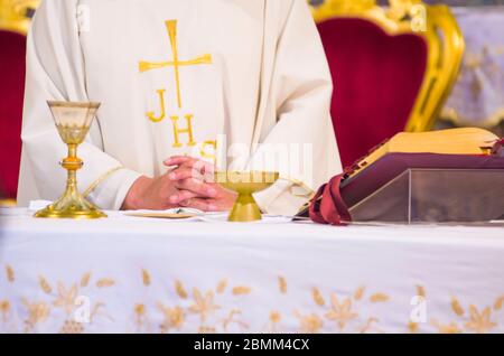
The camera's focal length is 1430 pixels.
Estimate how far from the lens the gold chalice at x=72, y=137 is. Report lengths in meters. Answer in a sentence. The camera is separated from the gold chalice at x=72, y=137 by 2.726 meters.
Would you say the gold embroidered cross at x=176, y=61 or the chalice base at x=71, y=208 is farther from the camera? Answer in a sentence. Of the gold embroidered cross at x=176, y=61 and the chalice base at x=71, y=208, the camera is farther from the gold embroidered cross.
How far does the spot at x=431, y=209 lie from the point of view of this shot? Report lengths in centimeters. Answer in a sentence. The distance from the camera to the spot at x=431, y=209 is 261.3 centimeters.
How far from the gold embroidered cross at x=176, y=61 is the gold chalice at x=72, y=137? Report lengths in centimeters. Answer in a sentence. The vector from the gold chalice at x=72, y=137 to the gold embroidered cross at x=176, y=61 has a length of 88.5 centimeters.
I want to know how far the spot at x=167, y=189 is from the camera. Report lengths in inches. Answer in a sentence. In this image, the depth of the spot at x=167, y=189 is roughly 120.6 inches.
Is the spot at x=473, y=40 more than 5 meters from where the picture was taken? No
